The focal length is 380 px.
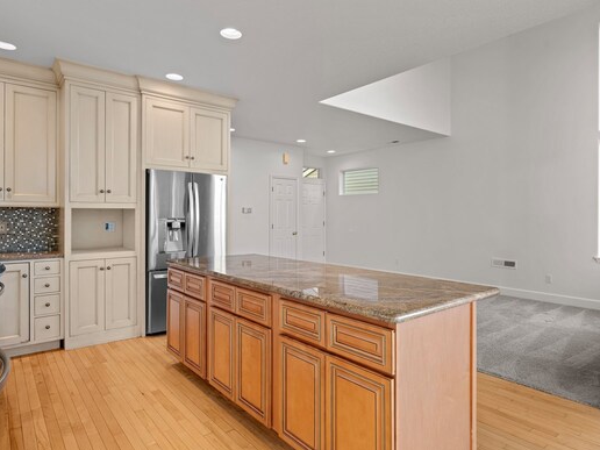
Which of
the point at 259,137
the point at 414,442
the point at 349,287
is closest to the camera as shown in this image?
the point at 414,442

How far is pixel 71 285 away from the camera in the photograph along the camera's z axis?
3.54 m

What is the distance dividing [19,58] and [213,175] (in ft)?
6.38

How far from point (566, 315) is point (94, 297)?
5.28 m

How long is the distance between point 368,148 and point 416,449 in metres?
6.48

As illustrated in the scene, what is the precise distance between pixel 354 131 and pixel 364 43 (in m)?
3.04

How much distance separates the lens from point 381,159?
24.5ft

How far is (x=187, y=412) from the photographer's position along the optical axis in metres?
2.42

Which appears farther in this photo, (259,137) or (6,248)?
(259,137)

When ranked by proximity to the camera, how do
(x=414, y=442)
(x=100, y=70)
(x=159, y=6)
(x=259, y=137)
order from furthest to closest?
1. (x=259, y=137)
2. (x=100, y=70)
3. (x=159, y=6)
4. (x=414, y=442)

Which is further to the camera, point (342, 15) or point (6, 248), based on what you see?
point (6, 248)

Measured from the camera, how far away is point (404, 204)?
7128 mm

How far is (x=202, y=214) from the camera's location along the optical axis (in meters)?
4.24

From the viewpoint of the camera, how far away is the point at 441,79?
6.25 meters

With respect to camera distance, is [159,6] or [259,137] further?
[259,137]

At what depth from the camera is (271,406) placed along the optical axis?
2.02 meters

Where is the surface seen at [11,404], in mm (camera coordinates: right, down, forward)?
(-1870, 1160, 2550)

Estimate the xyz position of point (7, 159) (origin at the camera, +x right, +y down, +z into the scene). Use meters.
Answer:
(-2.58, -0.58, 3.45)

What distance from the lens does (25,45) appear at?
121 inches

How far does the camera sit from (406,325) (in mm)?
1451

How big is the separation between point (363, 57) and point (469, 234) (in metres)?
4.00

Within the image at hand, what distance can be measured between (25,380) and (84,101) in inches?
94.0

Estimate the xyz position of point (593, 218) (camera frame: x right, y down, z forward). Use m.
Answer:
(3.82, -0.09, 4.85)
